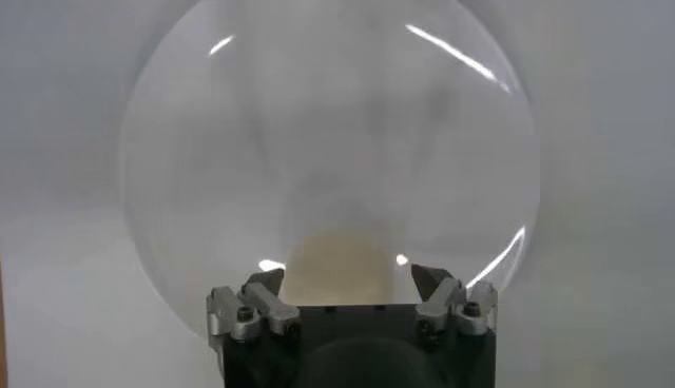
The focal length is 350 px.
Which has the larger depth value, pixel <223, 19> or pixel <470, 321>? Pixel <223, 19>
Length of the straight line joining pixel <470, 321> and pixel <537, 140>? 19.7 centimetres
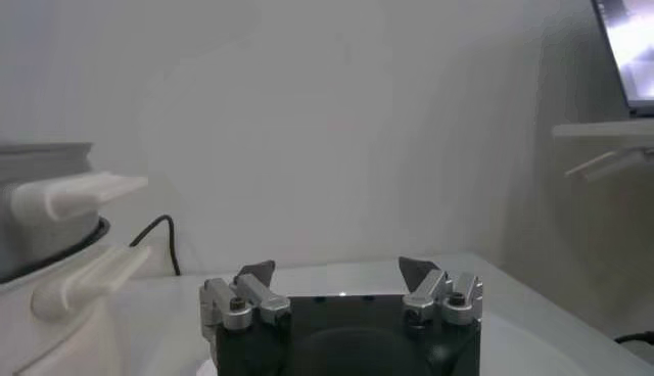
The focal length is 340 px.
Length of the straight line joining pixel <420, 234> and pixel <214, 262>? 35.8 centimetres
